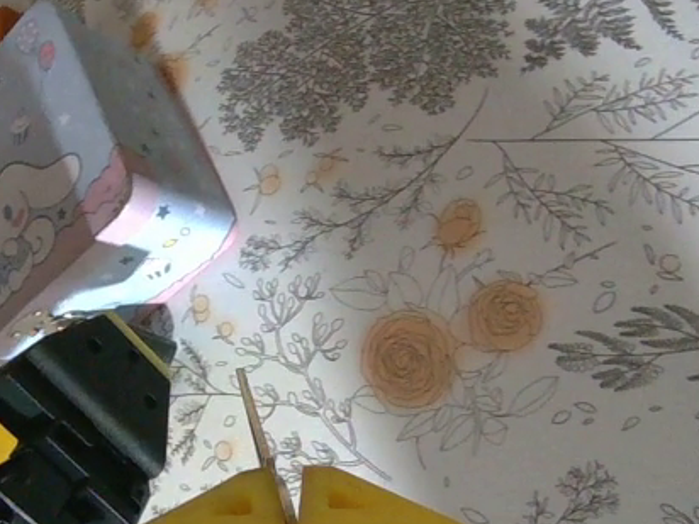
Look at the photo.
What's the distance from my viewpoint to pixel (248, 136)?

0.318 m

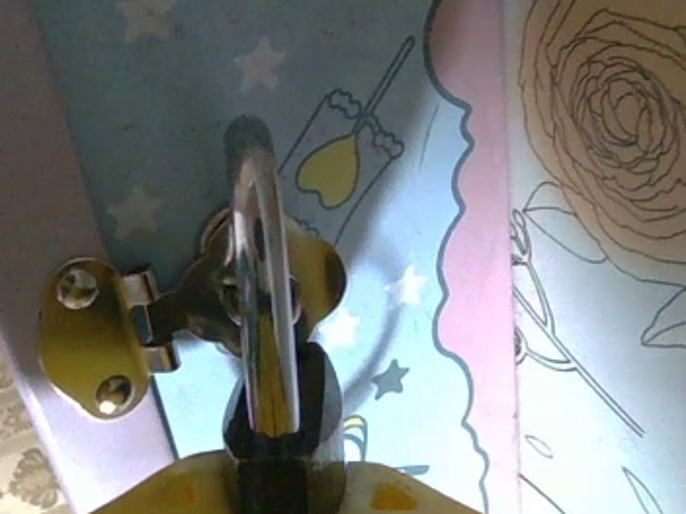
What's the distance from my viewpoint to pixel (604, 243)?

0.103 m

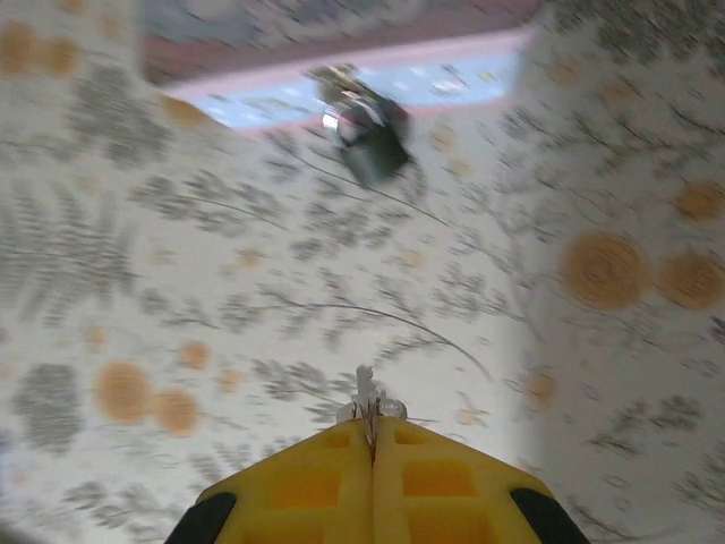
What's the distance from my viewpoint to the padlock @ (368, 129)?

0.221 m

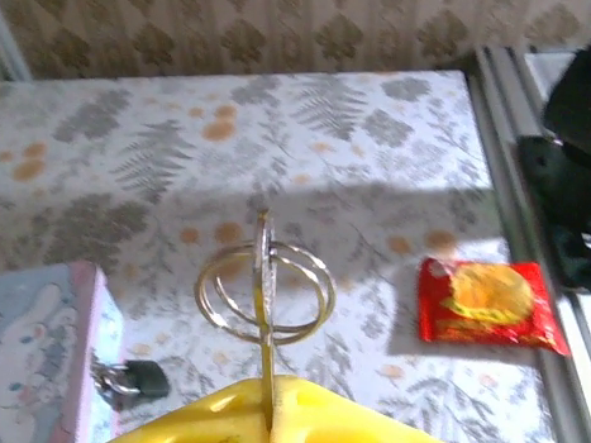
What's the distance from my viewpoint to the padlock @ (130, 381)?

0.353 m

